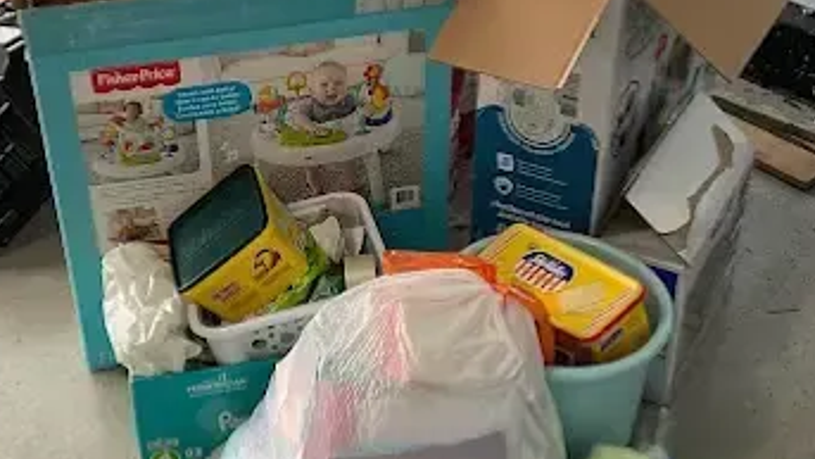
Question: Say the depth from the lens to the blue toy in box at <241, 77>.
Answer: 278.6 cm

